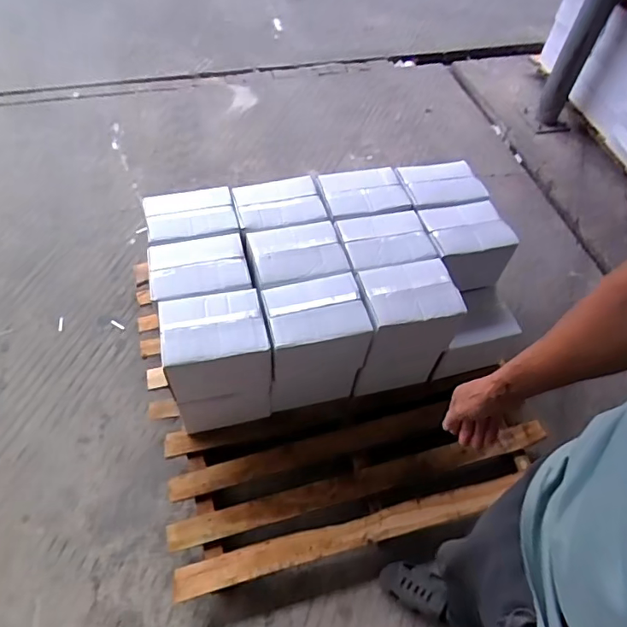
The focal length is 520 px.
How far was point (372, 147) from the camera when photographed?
7.858 ft

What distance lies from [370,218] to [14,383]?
3.715 feet

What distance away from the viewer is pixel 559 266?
1.993 m

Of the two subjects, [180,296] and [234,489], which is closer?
[180,296]

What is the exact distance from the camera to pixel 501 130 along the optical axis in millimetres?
2596

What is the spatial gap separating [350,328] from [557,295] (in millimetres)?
1078

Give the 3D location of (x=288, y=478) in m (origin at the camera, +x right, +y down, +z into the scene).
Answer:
(-0.064, 0.420, 1.321)

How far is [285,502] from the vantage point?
1284 millimetres

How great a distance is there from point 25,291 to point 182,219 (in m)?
0.809

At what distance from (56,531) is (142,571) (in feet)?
0.800

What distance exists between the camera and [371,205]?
55.76 inches

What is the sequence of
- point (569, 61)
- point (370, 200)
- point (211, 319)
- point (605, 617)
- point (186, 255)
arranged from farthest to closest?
point (569, 61) → point (370, 200) → point (186, 255) → point (211, 319) → point (605, 617)

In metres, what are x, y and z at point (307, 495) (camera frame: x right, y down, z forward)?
(-0.014, 0.456, 1.300)

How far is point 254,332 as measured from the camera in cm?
113.9

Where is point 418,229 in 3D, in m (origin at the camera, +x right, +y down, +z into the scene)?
(0.282, -0.226, 1.399)

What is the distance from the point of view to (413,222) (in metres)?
1.410

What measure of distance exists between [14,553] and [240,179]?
157.0cm

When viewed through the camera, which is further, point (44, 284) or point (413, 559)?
point (44, 284)

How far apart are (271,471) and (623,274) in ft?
3.341

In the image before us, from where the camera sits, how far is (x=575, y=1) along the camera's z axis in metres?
2.357

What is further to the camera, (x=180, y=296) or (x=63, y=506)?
(x=63, y=506)

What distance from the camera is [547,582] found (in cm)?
44.4

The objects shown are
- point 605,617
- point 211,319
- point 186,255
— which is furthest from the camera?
point 186,255
